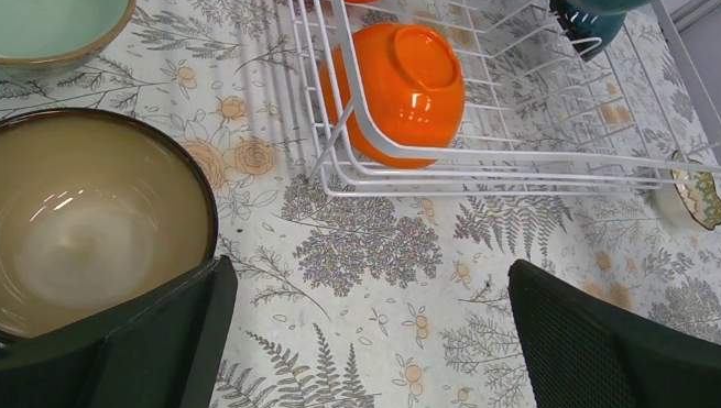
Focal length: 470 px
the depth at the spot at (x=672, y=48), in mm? 784 mm
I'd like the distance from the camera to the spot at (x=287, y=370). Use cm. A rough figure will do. 28 cm
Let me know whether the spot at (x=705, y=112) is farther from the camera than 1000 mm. No
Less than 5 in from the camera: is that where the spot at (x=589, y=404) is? Yes
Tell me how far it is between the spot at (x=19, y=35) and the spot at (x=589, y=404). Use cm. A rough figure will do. 34 cm
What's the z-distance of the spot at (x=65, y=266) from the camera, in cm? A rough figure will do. 24 cm
